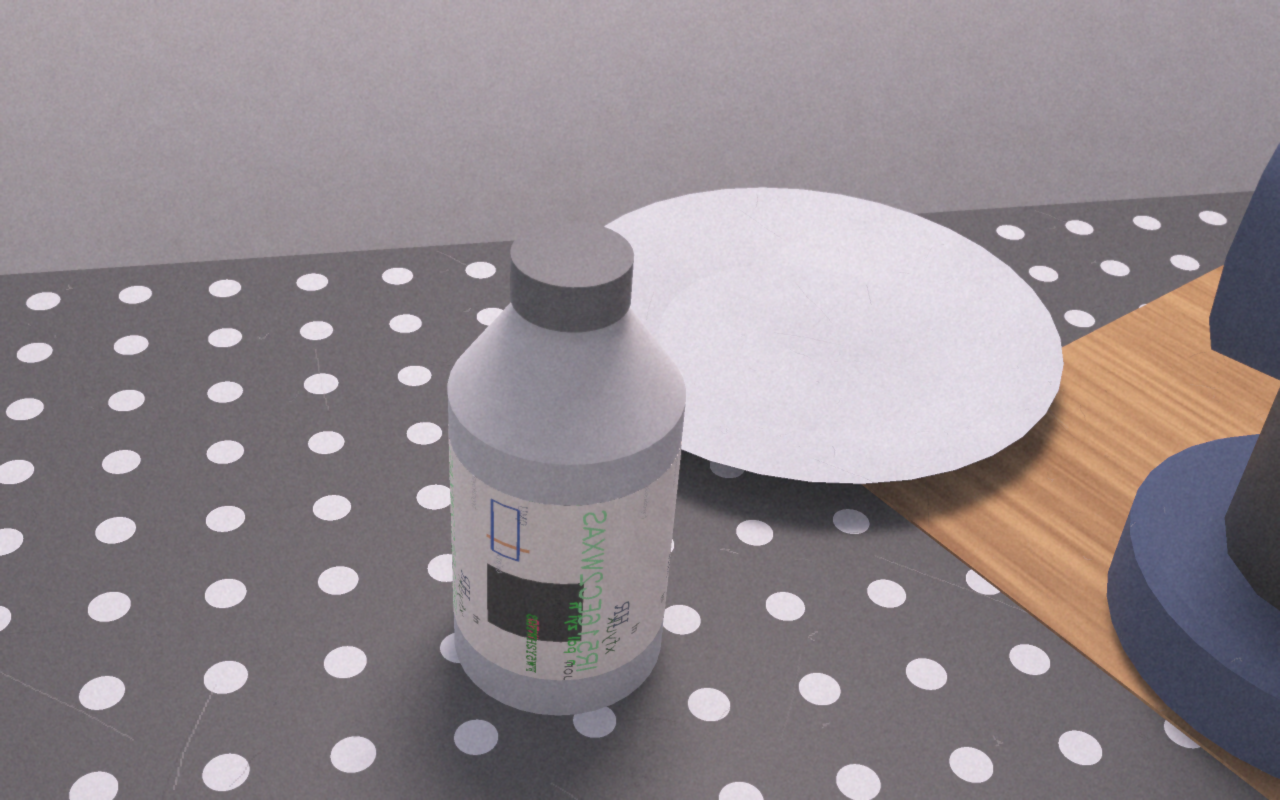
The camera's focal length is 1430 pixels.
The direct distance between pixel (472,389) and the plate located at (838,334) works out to 23.0cm.
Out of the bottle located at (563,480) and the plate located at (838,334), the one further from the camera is the plate.
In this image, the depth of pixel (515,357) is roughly 35.0cm.
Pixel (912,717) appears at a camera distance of 41.2cm.
